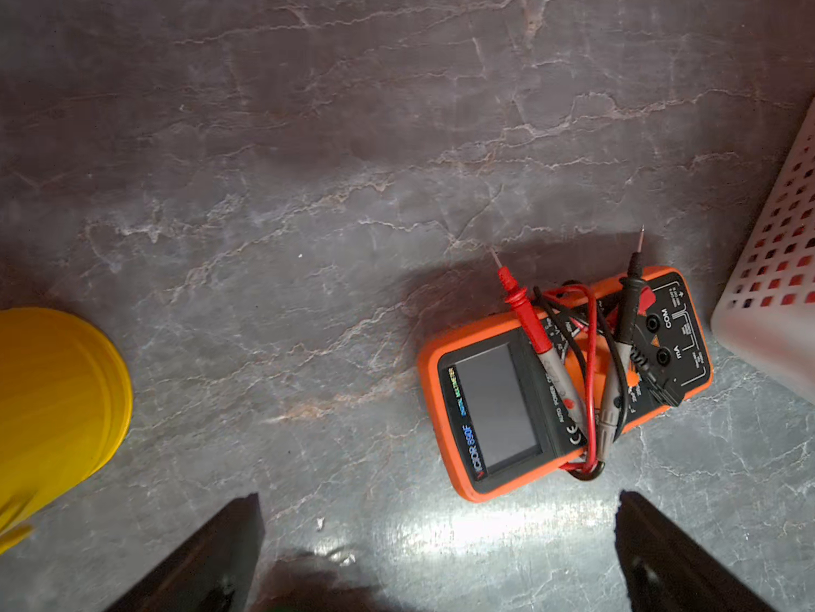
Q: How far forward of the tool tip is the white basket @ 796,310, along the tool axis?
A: 9.8 cm
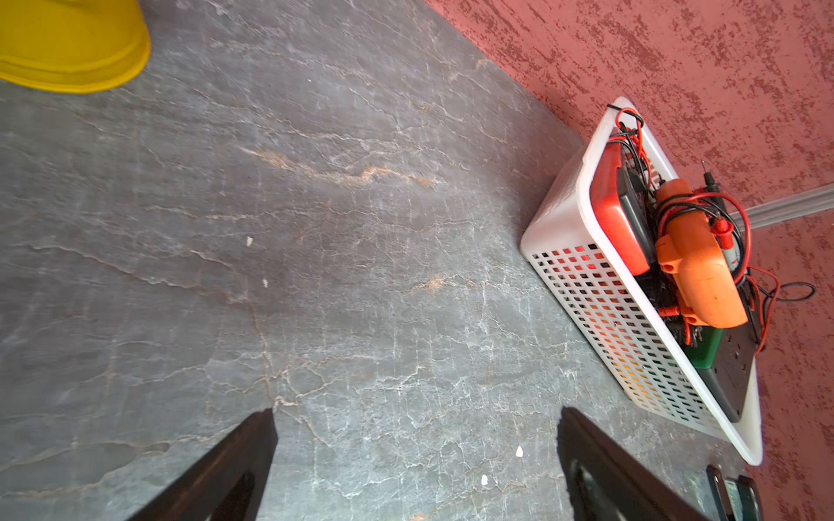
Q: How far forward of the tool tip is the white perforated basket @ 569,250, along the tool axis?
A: 19.9 cm
